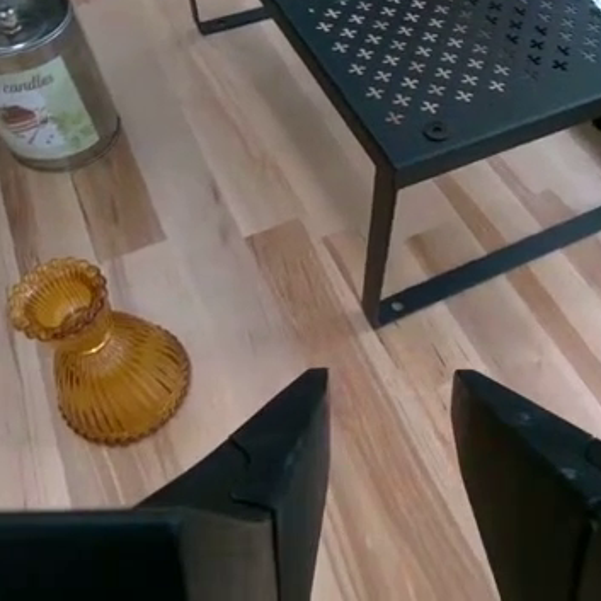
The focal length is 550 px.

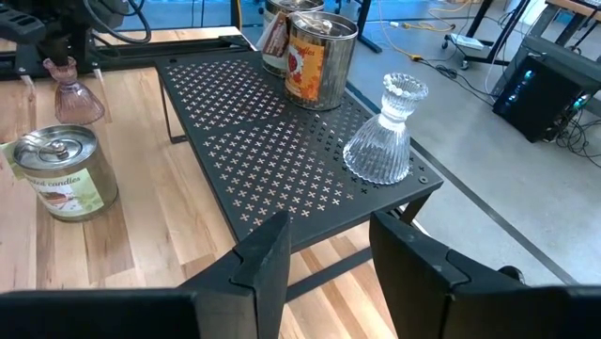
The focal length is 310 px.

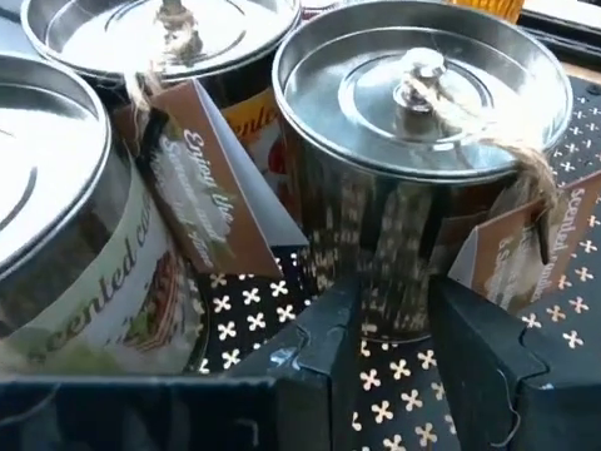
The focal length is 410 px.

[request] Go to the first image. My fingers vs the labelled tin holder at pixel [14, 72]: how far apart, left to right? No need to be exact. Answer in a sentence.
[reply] The arm's lateral step to align the jaws with the labelled tin holder at pixel [14, 72] is 0.20m left.
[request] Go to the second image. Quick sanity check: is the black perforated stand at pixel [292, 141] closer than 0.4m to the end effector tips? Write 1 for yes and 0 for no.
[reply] 1
